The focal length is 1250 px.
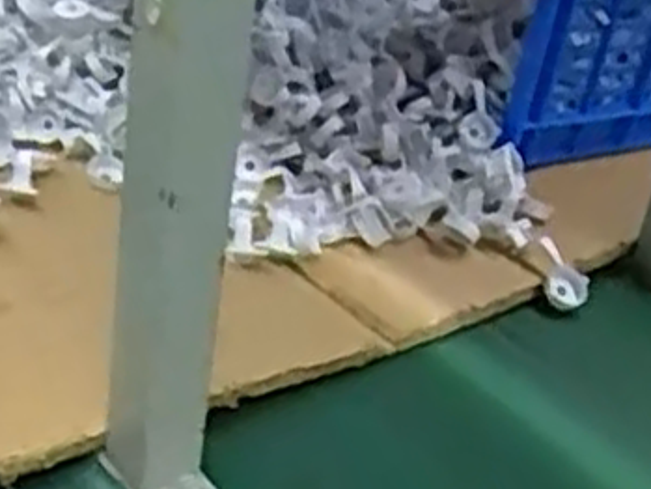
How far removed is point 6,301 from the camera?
0.76 m

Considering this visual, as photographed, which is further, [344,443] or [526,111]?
[526,111]

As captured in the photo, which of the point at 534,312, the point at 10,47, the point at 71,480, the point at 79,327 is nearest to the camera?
the point at 71,480

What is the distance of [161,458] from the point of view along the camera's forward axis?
643 mm

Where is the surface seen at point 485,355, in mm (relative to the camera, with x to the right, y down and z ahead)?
(103, 71, 807)

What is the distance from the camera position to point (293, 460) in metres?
0.73

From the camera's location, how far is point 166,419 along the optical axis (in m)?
0.63

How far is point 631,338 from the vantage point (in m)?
0.83

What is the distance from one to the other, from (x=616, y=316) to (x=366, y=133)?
23.1 centimetres

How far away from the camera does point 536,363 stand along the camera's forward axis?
2.655 feet

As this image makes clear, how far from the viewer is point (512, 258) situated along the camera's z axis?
869 millimetres

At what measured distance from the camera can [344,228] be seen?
34.34 inches

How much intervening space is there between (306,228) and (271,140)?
0.10m

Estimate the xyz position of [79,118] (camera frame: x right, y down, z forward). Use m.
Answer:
(-0.184, -0.094, 0.931)

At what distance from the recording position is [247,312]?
2.536 ft

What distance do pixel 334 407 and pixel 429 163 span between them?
24.1cm

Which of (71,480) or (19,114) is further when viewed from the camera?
(19,114)

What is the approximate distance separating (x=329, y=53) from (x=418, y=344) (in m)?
0.27

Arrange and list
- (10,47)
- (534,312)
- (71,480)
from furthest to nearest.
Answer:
(10,47) → (534,312) → (71,480)

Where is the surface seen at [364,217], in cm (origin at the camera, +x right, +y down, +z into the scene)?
(2.7, -1.9, 87.9)

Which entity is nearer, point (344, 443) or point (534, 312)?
point (344, 443)

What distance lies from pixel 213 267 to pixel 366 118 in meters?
0.38

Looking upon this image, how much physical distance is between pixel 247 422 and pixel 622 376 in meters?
0.25
